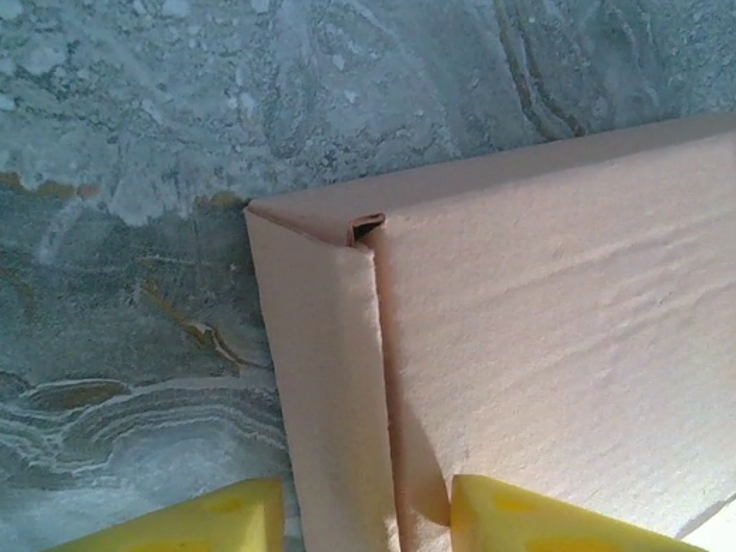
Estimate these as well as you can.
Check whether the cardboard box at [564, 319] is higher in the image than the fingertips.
yes
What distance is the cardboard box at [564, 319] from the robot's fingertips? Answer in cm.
4.7 centimetres
